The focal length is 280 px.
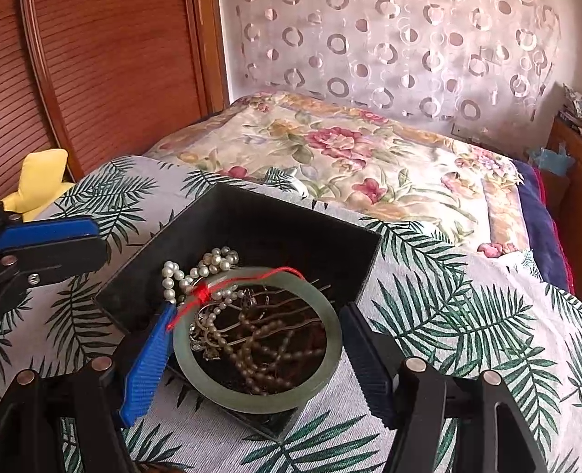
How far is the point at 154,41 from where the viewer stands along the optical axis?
79.1 centimetres

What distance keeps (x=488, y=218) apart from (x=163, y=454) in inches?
35.49

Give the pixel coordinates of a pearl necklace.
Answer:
(210, 264)

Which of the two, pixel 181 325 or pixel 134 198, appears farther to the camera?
pixel 134 198

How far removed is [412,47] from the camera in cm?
137.2

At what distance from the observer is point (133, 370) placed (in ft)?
0.221

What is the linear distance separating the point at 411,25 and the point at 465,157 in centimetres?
102.4

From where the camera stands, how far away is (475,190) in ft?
2.625

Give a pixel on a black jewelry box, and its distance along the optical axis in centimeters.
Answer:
[260,220], 20.1 centimeters

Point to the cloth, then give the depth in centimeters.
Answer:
(467, 339), 17.1 centimeters

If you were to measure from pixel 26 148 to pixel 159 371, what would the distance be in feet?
2.937

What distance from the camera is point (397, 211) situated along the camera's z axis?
2.306 feet

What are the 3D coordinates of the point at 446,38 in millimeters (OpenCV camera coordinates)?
(1001, -1195, 1229)

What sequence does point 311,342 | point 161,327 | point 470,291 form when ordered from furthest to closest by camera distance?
point 470,291 → point 311,342 → point 161,327

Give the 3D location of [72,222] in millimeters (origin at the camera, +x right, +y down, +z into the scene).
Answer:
(-108, -7, 110)

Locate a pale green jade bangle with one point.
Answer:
[320,303]

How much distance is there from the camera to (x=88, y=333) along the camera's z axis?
17.0 centimetres

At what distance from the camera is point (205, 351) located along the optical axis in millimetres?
151

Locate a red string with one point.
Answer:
(205,293)

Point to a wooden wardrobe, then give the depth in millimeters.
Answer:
(77, 41), 511 millimeters

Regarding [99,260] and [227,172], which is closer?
[99,260]

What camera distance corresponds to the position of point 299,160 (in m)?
0.874

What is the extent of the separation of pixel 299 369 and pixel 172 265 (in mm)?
108
